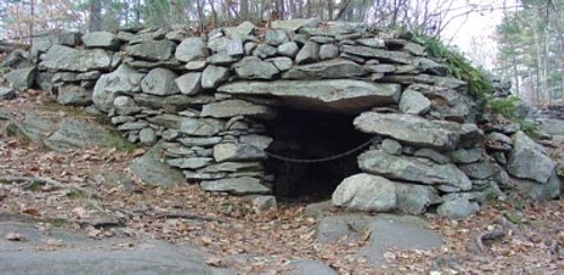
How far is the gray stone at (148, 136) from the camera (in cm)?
775.8
